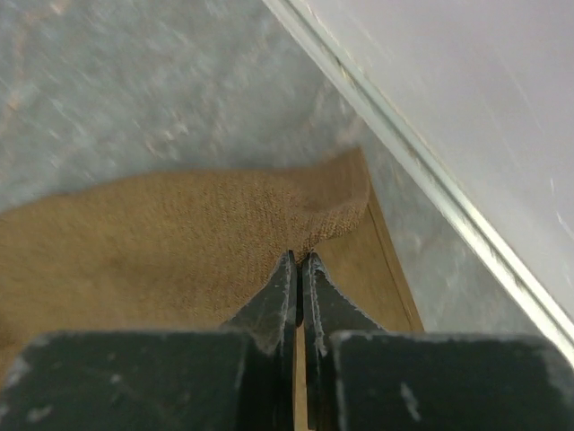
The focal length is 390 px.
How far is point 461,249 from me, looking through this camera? 30.1 centimetres
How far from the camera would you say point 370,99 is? 33.1 centimetres
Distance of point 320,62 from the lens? 34.1 centimetres
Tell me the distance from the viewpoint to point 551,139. 22.4 centimetres
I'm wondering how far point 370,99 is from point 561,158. 15.6 centimetres
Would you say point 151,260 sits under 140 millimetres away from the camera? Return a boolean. false
